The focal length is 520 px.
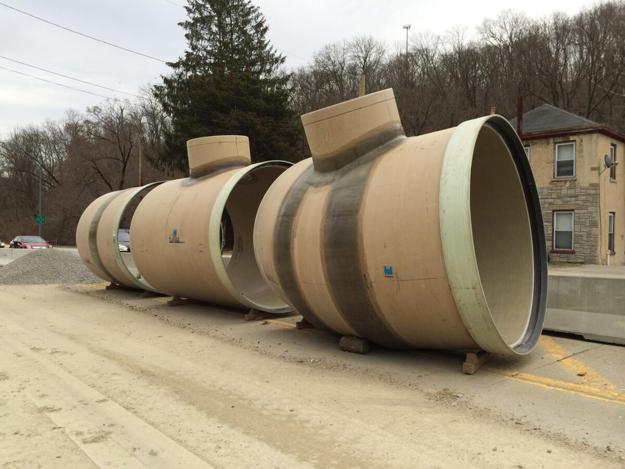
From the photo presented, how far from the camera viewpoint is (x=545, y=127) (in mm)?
23375

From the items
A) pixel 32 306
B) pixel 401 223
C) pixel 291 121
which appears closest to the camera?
pixel 401 223

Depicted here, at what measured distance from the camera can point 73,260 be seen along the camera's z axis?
2036cm

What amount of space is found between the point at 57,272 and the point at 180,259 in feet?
33.6

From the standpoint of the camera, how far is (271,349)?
8094 millimetres

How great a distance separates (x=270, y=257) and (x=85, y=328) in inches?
171

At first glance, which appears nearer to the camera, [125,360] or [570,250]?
[125,360]

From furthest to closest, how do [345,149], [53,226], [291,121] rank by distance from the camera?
[53,226] → [291,121] → [345,149]

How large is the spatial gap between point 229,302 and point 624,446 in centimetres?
798

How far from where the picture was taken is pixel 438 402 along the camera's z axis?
18.1 feet

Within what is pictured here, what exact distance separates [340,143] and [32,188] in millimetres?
63158

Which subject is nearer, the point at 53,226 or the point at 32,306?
the point at 32,306

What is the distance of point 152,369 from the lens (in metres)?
6.98

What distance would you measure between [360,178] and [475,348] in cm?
262

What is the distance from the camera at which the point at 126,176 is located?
49.1m

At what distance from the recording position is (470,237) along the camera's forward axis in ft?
18.4

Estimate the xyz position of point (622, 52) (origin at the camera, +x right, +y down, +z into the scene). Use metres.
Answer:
(24.07, -14.11, 40.81)

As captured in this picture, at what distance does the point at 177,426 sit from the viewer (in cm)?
492

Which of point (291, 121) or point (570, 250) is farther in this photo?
point (291, 121)

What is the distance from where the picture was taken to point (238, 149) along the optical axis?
39.7 feet

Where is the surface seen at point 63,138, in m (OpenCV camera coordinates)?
(-29.27, -11.31, 61.78)

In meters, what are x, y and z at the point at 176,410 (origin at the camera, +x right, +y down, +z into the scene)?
(-1.40, 1.80, 5.38)

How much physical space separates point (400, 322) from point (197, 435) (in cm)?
290
